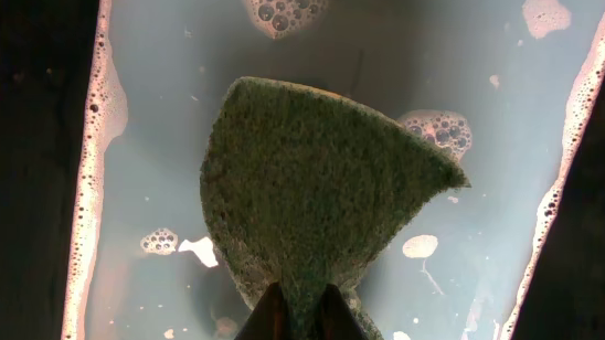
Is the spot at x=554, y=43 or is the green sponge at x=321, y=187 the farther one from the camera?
The spot at x=554, y=43
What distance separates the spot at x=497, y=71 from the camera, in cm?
12.4 centimeters
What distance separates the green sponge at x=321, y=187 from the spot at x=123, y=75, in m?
0.082 meters
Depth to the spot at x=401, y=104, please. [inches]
4.9 inches
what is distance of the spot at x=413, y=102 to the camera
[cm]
12.5 centimeters
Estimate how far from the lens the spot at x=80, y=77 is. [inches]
4.6 inches
